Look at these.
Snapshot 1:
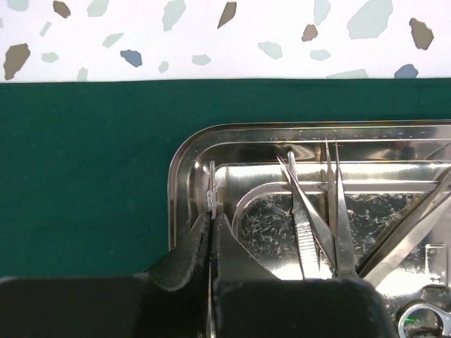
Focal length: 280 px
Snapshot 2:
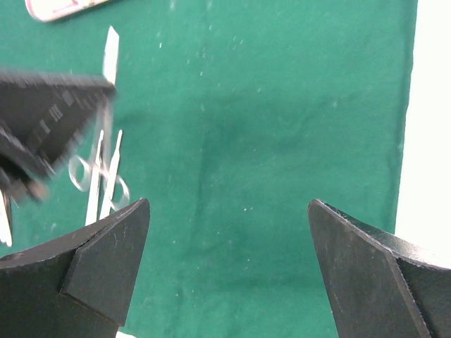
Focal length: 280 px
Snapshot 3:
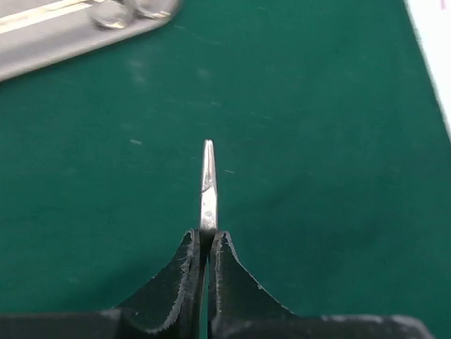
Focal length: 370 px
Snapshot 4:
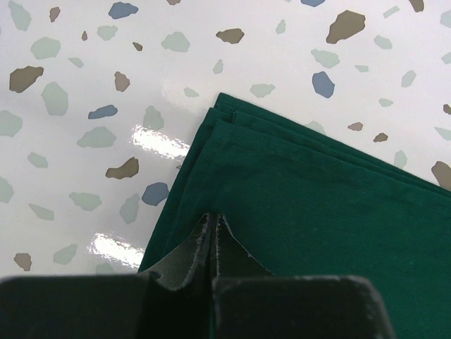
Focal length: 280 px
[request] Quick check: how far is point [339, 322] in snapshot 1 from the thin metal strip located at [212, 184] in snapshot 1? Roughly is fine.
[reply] About 0.13 metres
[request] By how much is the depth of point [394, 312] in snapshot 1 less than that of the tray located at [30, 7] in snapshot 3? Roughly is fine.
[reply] 0.07 metres
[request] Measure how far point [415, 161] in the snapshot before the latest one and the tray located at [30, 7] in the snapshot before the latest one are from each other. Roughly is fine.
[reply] About 0.29 metres
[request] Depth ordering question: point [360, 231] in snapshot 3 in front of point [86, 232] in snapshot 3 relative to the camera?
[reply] No
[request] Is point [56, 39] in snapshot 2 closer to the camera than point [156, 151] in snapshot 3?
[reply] No
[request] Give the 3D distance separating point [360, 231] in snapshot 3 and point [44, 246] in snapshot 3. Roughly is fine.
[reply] About 0.21 metres
